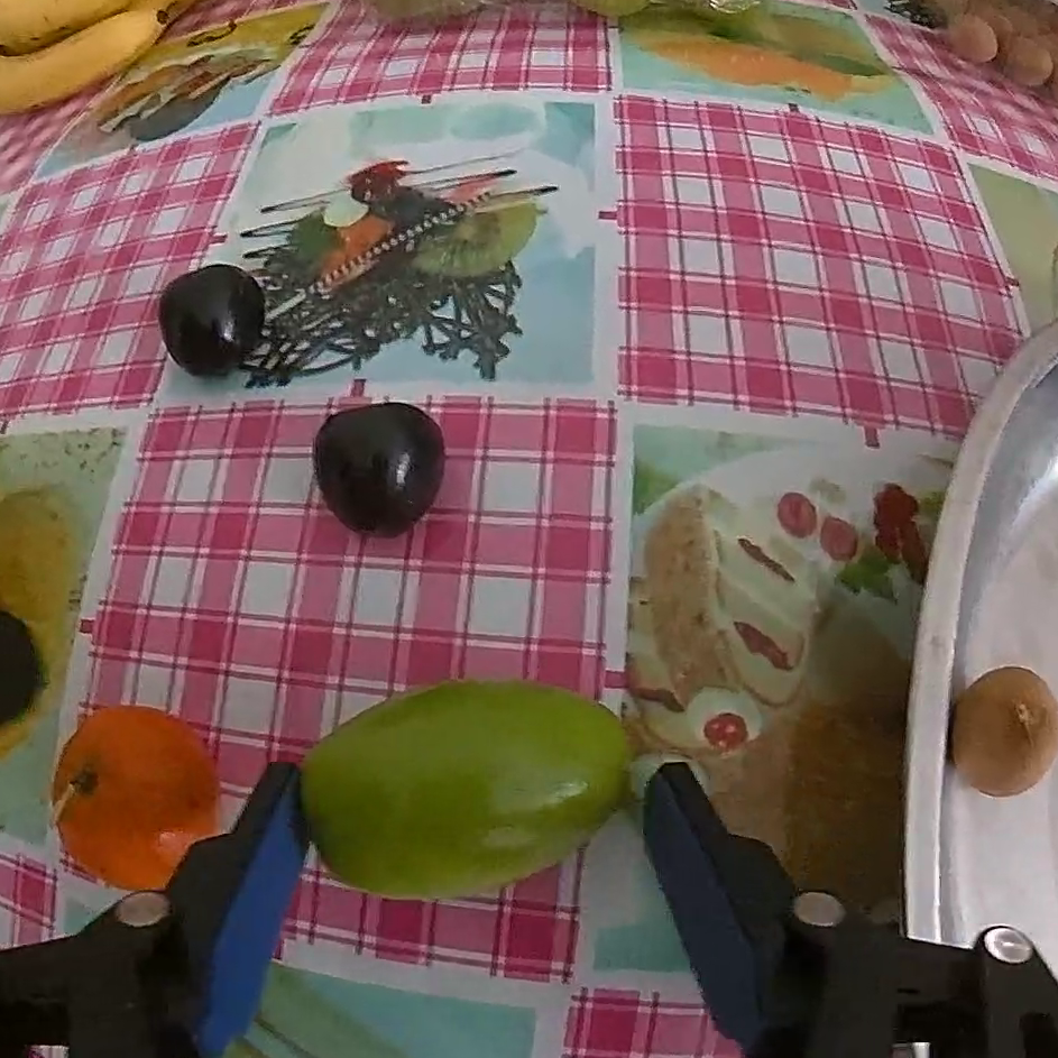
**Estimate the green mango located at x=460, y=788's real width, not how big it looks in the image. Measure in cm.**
4 cm

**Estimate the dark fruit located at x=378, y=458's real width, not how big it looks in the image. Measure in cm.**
3 cm

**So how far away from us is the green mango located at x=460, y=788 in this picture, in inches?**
4 in

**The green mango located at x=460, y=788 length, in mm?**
55 mm

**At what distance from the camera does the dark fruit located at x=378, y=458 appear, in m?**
0.13 m

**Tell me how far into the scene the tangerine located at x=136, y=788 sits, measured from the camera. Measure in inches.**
4 in

